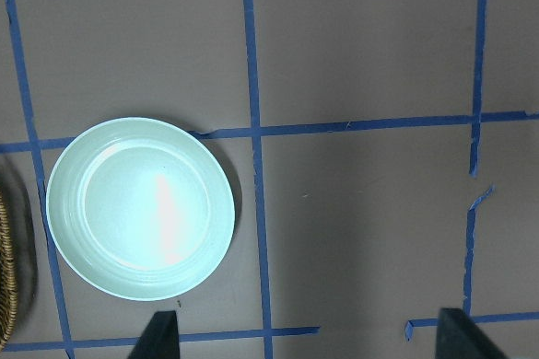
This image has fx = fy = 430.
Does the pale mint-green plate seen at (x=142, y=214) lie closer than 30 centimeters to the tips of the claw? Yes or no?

no

